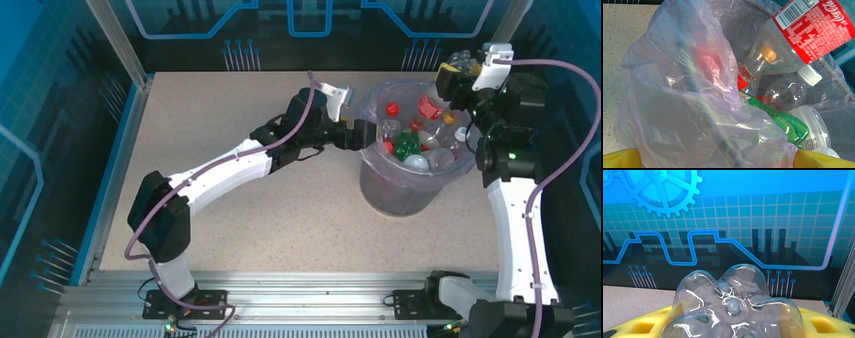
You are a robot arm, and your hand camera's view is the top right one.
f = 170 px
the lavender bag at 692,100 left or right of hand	left
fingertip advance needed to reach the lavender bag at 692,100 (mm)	6
